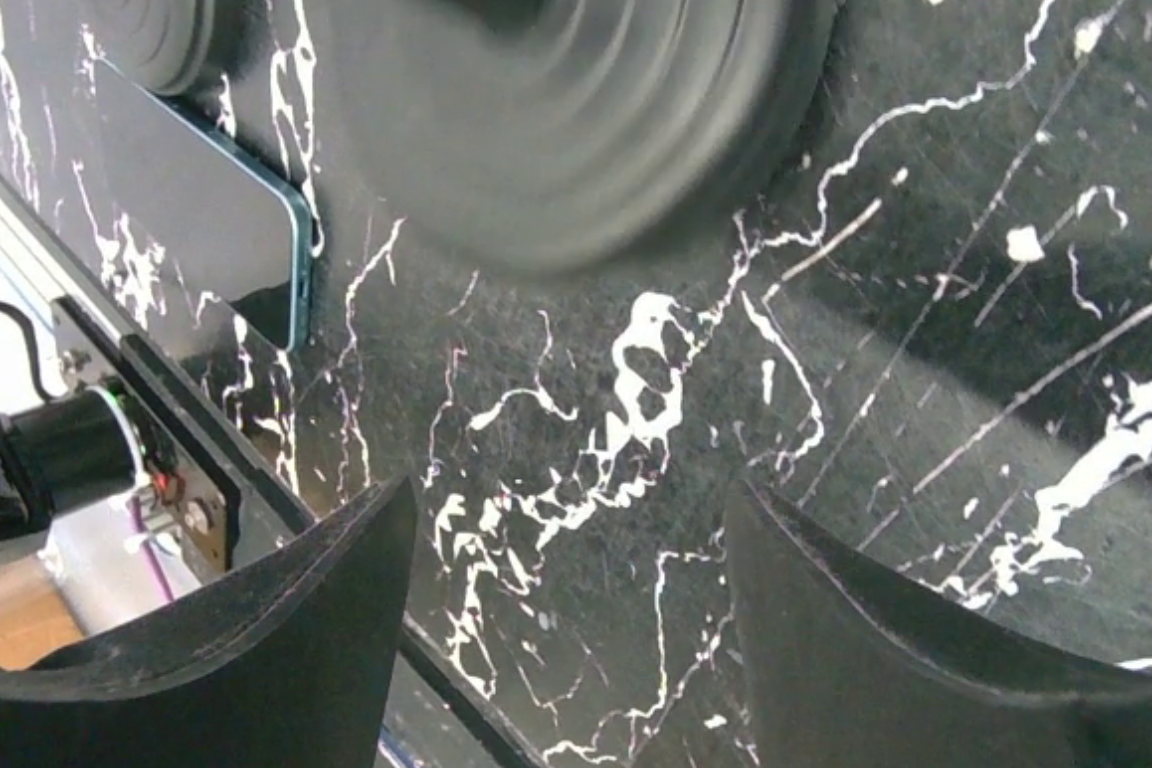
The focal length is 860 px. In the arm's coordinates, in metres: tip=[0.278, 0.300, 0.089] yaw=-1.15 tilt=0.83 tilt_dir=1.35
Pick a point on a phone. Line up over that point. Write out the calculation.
Phone: at (221, 211)
Spot straight below the gripper: (785, 375)
Offset right in the image ~ -0.246 m
Offset up in the image ~ 0.006 m
Image right, in the arm's axes = (cos(yaw), sin(yaw)) = (cos(-1.15), sin(-1.15)) = (0.408, -0.913)
Image up, in the arm's axes = (-sin(yaw), cos(yaw)) = (0.913, 0.408)
Move = offset right * image right + offset up * image up = -0.246 * (0.408, -0.913) + 0.006 * (0.913, 0.408) = (-0.095, 0.227) m
Target = tip + move = (0.278, 0.300) + (-0.095, 0.227) = (0.183, 0.527) m
Distance to move = sqrt((-0.095)**2 + 0.227**2) = 0.246 m
Lined up already (within 0.02 m)? 0.246 >= 0.02, so no
